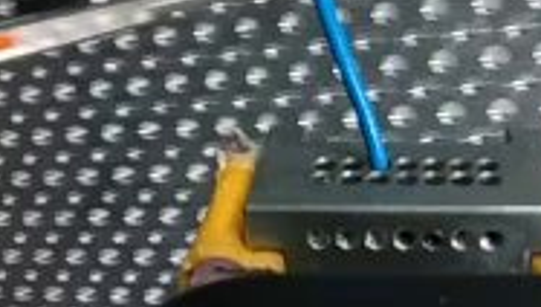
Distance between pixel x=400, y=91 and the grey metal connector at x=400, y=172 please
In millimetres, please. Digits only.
214
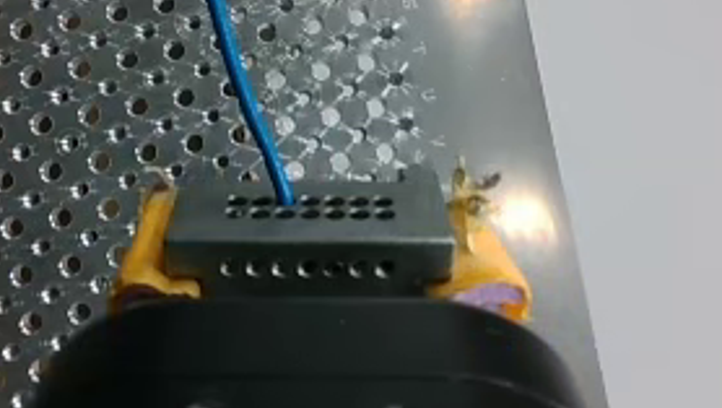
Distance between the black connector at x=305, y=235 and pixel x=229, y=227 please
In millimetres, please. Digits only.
12
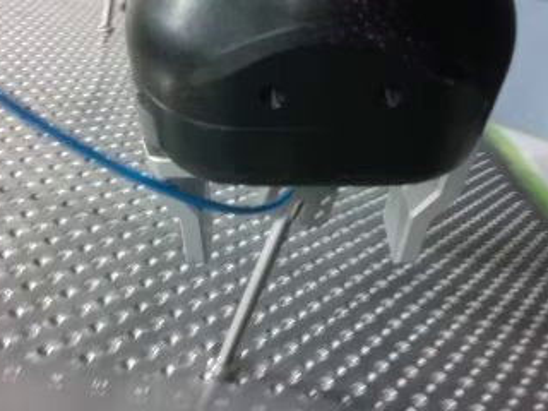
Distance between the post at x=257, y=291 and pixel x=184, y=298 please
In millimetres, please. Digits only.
79
